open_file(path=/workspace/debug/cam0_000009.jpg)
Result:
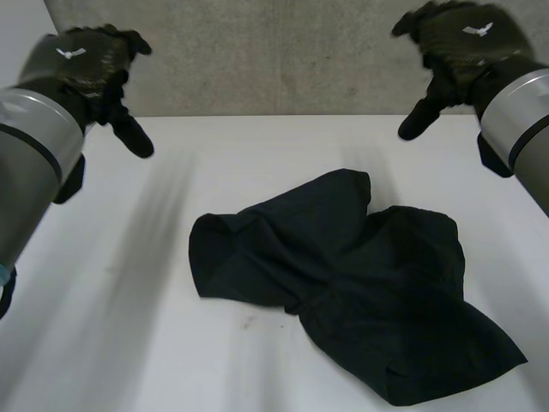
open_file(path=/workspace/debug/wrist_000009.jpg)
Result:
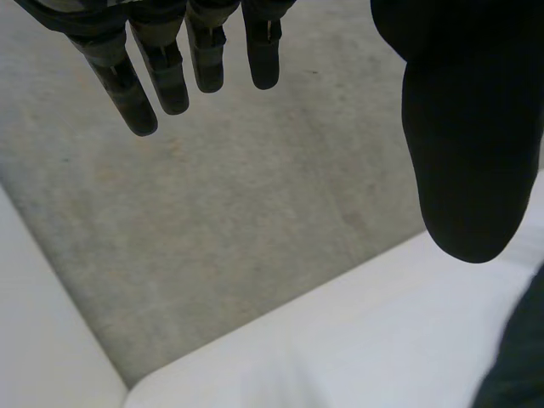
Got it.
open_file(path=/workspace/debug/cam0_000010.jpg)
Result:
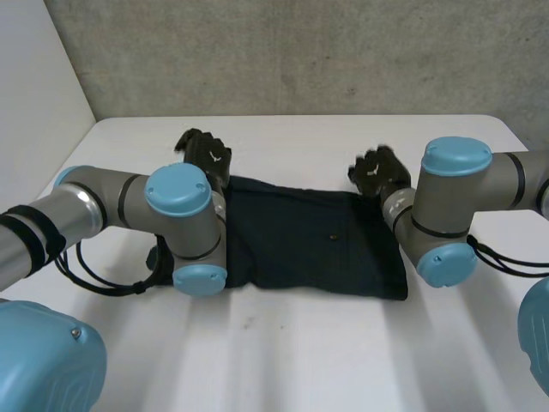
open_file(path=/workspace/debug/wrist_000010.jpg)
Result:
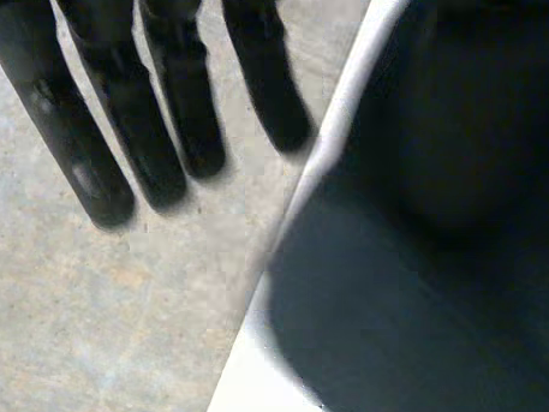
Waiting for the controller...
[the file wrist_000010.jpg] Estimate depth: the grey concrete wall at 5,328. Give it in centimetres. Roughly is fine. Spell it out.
Fifty-two centimetres
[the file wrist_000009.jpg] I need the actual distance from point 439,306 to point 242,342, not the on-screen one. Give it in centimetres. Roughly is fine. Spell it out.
Thirty-seven centimetres
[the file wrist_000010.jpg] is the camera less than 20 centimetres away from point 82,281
No
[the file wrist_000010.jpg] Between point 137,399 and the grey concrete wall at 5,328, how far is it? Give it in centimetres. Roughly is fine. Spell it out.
Eighteen centimetres
